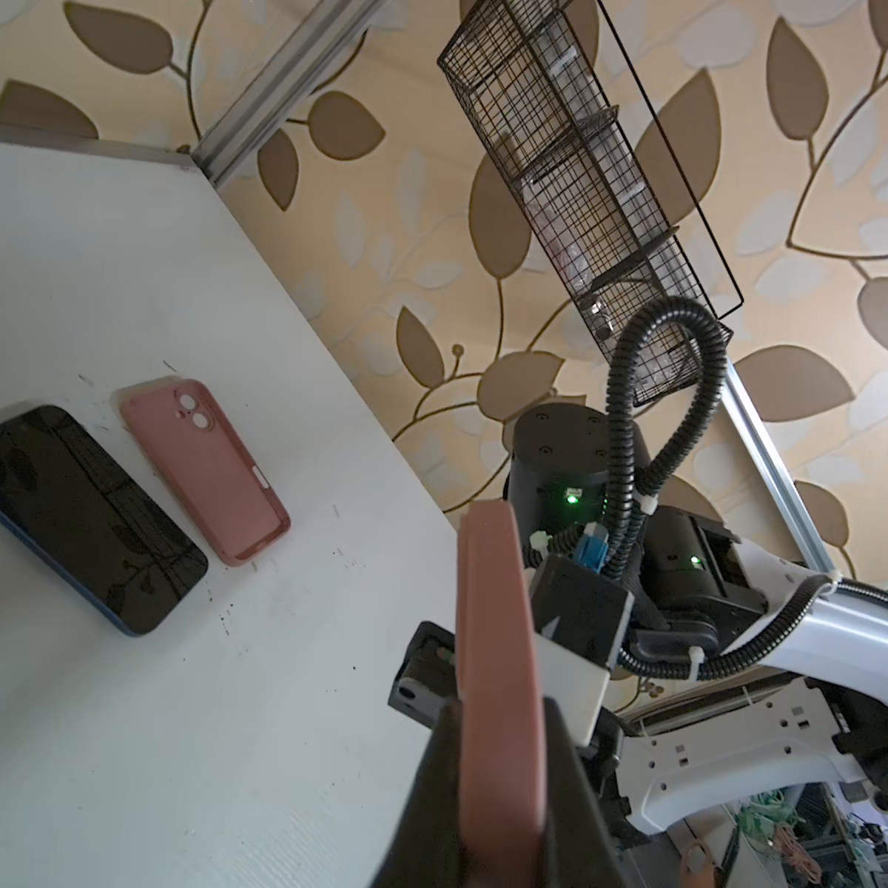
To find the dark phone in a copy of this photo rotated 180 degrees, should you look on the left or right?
Right.
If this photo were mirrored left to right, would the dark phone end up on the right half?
Yes.
